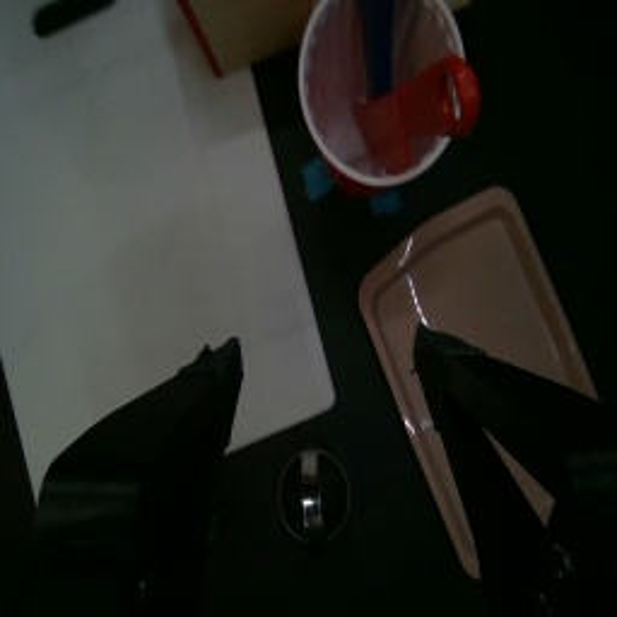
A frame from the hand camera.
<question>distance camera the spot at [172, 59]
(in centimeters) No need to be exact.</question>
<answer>31</answer>
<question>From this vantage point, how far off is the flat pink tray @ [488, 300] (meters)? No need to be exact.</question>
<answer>0.33</answer>
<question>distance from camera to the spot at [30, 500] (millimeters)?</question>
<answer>322</answer>
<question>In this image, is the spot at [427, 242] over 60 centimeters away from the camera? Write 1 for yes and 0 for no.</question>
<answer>0</answer>
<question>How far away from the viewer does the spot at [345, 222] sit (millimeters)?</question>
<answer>320</answer>
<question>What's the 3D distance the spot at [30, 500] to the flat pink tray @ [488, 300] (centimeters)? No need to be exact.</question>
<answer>42</answer>
